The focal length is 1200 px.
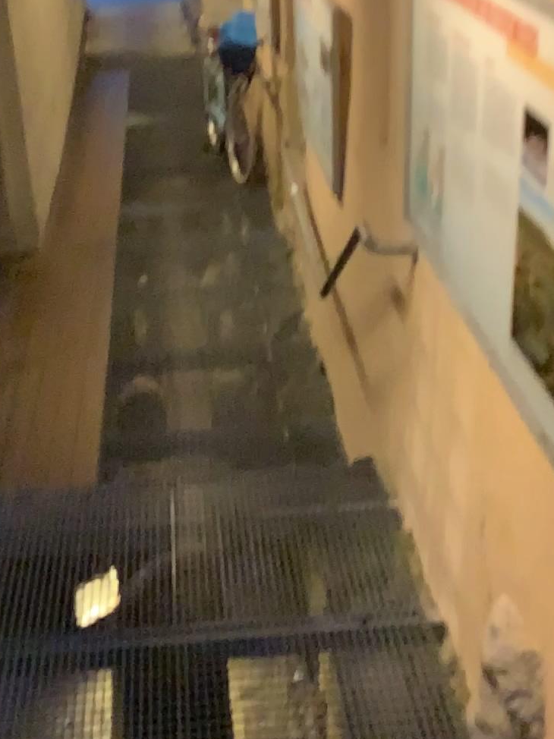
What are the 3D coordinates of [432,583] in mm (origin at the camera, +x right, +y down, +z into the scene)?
(511, 704, 3963)

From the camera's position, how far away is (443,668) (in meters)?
3.66

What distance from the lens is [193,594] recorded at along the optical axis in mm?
3969

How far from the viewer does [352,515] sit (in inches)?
171

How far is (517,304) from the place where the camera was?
2752 mm

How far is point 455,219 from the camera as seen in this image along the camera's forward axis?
327 centimetres

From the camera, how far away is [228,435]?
496 centimetres

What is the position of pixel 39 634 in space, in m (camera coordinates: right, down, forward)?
(-0.75, 0.84, 3.80)

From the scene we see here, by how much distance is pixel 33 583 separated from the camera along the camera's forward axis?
13.3 feet

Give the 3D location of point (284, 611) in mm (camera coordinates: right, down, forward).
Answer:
(24, 782, 3874)

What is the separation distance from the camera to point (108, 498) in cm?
454

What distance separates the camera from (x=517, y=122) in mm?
2620
